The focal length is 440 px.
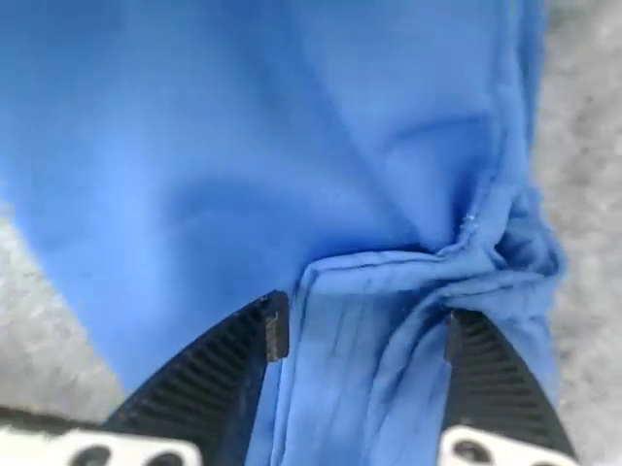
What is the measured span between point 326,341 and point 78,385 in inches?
3.81

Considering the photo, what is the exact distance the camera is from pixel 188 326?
0.441ft

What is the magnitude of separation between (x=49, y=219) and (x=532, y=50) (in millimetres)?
130

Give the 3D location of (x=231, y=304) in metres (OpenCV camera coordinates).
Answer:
(-0.026, 0.021, 0.130)

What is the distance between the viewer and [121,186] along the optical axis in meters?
0.117

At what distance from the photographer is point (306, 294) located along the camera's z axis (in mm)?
124

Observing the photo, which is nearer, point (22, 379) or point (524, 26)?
point (524, 26)

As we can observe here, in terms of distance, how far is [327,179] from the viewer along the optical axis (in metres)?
0.113

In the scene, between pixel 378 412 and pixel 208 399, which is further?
pixel 378 412

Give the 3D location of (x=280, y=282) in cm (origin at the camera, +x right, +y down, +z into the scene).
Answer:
(-1.2, 1.4, 12.6)

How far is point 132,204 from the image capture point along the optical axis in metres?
0.118

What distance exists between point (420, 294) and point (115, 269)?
0.288ft

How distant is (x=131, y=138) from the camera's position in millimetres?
111

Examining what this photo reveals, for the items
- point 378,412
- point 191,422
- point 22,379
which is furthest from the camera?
point 22,379

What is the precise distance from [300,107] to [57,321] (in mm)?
107

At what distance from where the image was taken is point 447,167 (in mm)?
109

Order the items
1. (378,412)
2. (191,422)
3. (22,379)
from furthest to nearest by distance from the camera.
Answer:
(22,379) > (378,412) > (191,422)

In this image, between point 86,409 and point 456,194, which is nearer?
point 456,194

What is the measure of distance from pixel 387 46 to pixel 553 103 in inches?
1.70

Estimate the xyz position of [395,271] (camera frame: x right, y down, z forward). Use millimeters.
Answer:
(20, 10, 117)

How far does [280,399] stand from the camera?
134mm

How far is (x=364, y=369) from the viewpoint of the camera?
0.418 ft

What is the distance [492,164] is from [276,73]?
0.185ft
